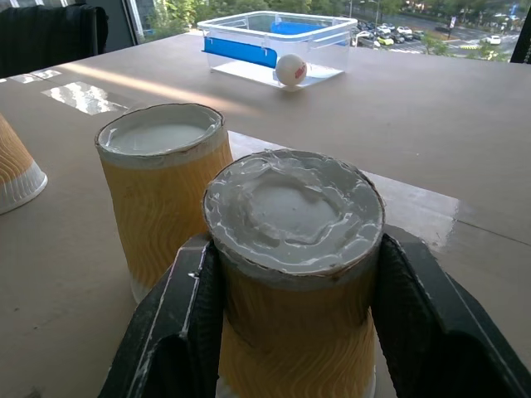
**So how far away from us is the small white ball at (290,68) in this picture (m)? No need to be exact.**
Along the camera's viewing axis, the small white ball at (290,68) is 0.39 m out.

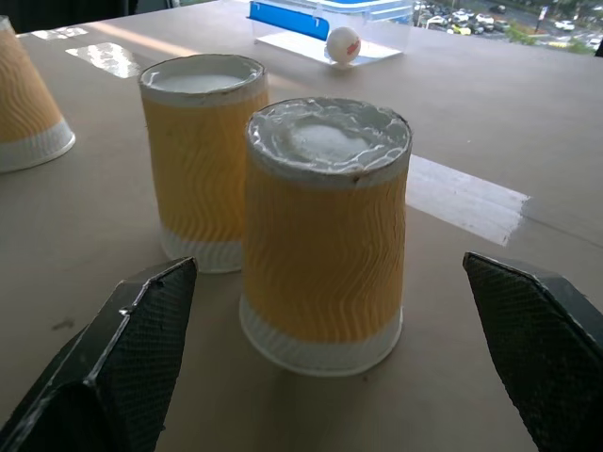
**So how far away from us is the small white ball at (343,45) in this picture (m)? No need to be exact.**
Along the camera's viewing axis, the small white ball at (343,45) is 0.40 m out.

